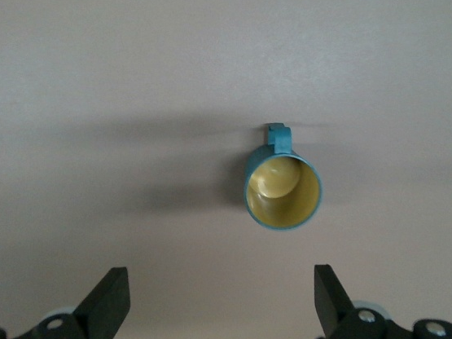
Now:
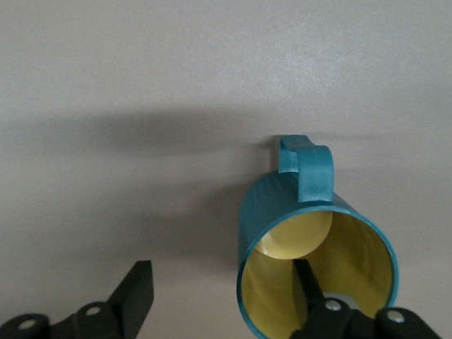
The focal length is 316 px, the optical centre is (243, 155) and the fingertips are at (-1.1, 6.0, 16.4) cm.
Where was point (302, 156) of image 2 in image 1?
[277, 131]
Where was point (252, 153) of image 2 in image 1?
[254, 133]
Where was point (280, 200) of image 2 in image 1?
[267, 154]
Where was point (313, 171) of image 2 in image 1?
[282, 138]
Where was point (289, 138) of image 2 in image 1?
[273, 124]
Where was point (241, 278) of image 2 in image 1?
[246, 196]
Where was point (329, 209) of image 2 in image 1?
[288, 155]
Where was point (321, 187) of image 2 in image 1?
[285, 146]
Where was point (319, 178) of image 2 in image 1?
[284, 142]
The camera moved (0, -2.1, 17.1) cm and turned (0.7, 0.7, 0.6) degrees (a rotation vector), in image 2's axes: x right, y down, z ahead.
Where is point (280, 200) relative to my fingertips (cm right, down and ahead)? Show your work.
Match in image 1: (267, 154)
Lens distortion: small
With the camera's turn undone = (267, 154) rotated by (-0.7, -0.7, -0.6) degrees = (263, 158)
Shift in y = 158 - 200 = -42 px
Pixels from centre = 158 - 155 = 3 px
Depth = (focal length * move down - pixels from centre * move ahead) / shift = (316 * (-2.1) - 3 * 17.1) / (-42) = (-663.6 - 51.3) / (-42) = -714.9 / (-42) = 17.0 cm
Right of the camera = (x - centre x) * depth / focal length = (280 - 243) * 17.0 / 316 = 2.0 cm
Down from the camera = (y - centre y) * depth / focal length = (200 - 155) * 17.0 / 316 = 2.4 cm
From the fingertips = (right, down, depth) - fingertips = (2.0, 2.4, 17.0) - (-1.1, 6.0, 16.4) = (3.1, -3.6, 0.6) cm
Is that point where the fingertips would close? no
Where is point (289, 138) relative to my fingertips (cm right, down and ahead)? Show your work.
Match in image 1: (273, 124)
Lens distortion: small, but the parallax is too slight for a reliable depth
Depth: about 22.2 cm
Right of the camera = (x - centre x) * depth / focal length = (289 - 243) * 22.2 / 316 = 3.2 cm
Down from the camera = (y - centre y) * depth / focal length = (138 - 155) * 22.2 / 316 = -1.2 cm
From the fingertips = (right, down, depth) - fingertips = (3.2, -1.2, 22.2) - (-1.1, 6.0, 16.4) = (4.3, -7.2, 5.8) cm
Is that point where the fingertips would close? no
